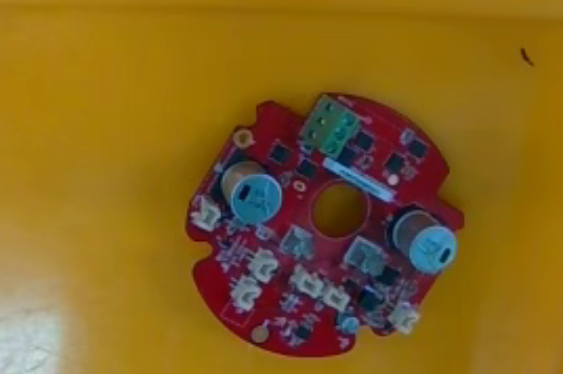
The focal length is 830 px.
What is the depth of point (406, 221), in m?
0.272
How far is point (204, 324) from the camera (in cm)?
29.6
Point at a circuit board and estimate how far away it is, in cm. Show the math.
Position in the image: (267, 267)
Edge pixels: (254, 346), (391, 109)
Size in pixels = √((391 − 254)² + (346 − 109)²) = 274 px
Real size ≈ 9.2 cm
Depth = focal length × real size ÷ size in pixels = 830 × 9.2 ÷ 274 = 27.9 cm
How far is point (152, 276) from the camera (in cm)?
28.7
